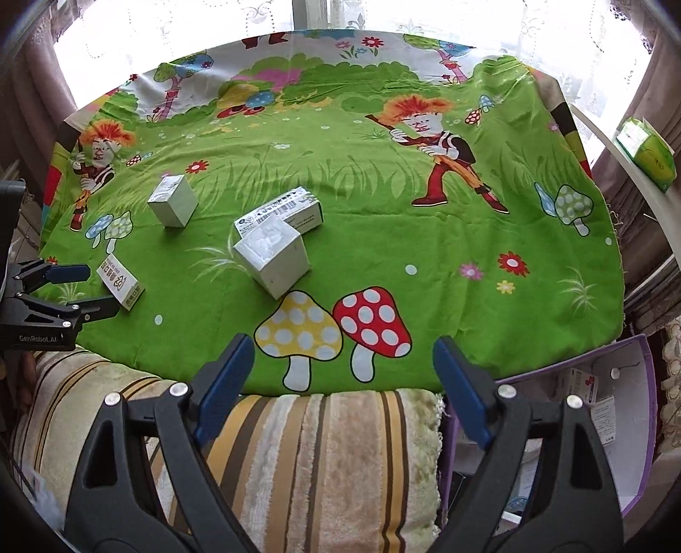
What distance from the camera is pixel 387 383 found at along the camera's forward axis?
0.16m

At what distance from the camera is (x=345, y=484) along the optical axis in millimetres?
86

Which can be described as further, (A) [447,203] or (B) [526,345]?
(A) [447,203]

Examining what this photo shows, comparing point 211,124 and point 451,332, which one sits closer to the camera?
point 451,332

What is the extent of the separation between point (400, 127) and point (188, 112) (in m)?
0.42

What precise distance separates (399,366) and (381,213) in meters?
0.14

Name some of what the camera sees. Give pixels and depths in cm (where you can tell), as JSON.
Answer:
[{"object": "purple bin", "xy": [634, 426]}, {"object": "striped plush cover", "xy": [315, 451], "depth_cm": 9.9}, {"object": "green tissue pack", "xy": [649, 155]}]

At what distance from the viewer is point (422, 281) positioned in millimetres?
207

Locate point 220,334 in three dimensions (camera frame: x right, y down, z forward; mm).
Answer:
(-98, 55, 184)

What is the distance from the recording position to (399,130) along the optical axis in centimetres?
34.1

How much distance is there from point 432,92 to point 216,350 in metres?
0.48

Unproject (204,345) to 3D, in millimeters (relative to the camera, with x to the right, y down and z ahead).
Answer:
(-111, 64, 178)

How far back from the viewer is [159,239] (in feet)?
0.78

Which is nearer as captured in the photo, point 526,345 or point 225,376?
point 225,376

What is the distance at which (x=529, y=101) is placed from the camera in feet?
0.81

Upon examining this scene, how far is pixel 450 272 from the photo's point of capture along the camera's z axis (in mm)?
209

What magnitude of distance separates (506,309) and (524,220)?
12.3 cm

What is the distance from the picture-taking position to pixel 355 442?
0.351ft
